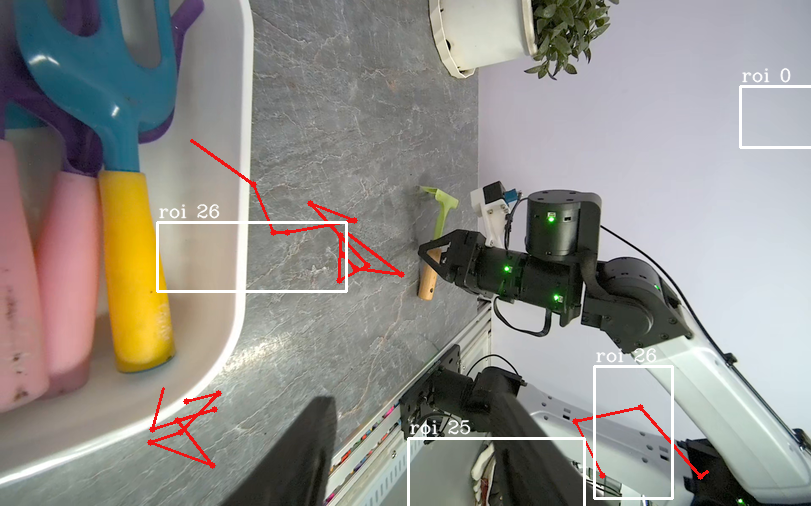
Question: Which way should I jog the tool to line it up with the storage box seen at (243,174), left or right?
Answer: For the storage box seen at (243,174), it's left.

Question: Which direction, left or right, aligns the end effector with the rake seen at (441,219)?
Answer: That's right.

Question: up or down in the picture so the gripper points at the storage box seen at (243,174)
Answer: Up, toward the storage box seen at (243,174).

